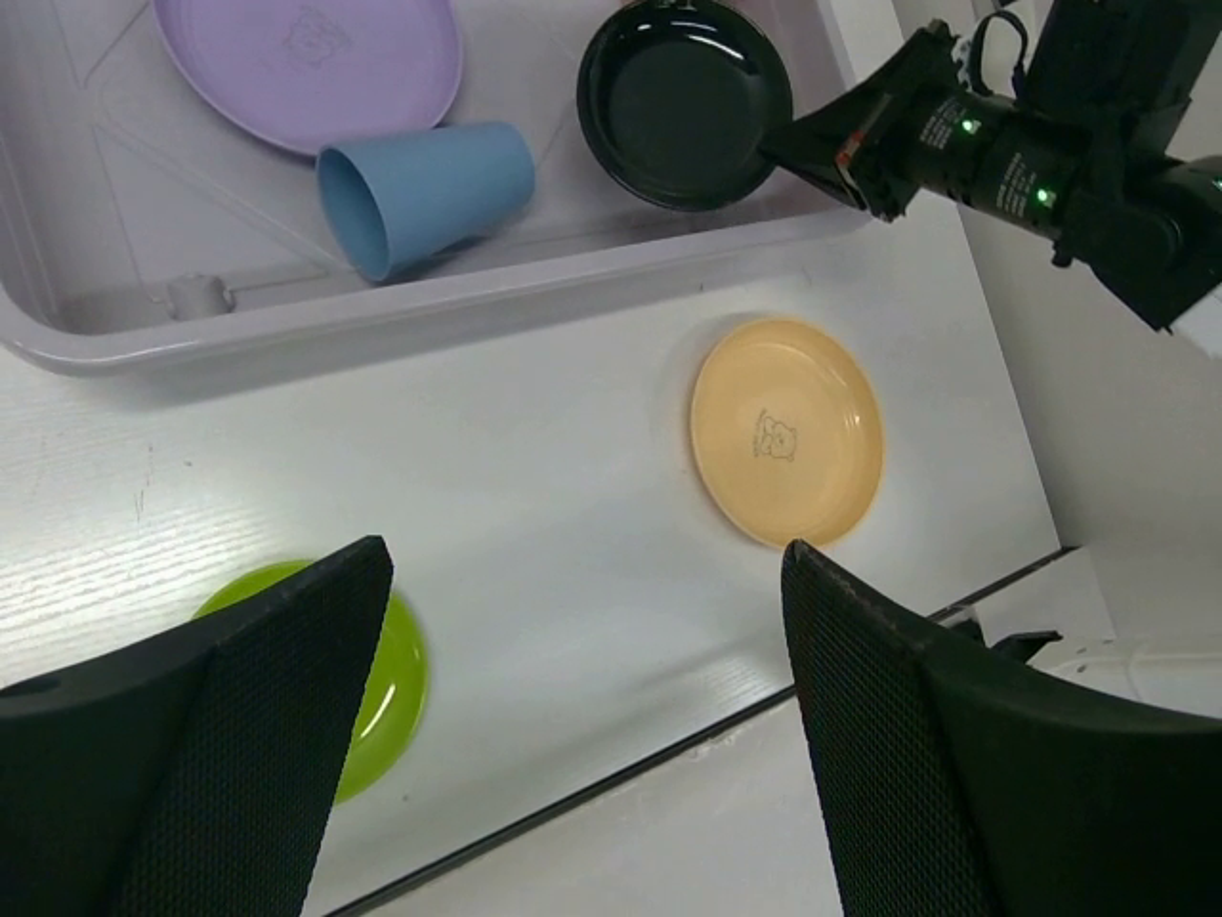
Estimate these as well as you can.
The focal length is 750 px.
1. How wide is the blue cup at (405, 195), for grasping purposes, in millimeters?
74 millimeters.
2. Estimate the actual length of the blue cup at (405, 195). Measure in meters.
0.14 meters.
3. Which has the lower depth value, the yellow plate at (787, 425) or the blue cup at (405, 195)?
The blue cup.
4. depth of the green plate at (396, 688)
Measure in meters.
0.49 meters.
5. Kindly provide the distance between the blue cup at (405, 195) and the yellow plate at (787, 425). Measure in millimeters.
365 millimeters.
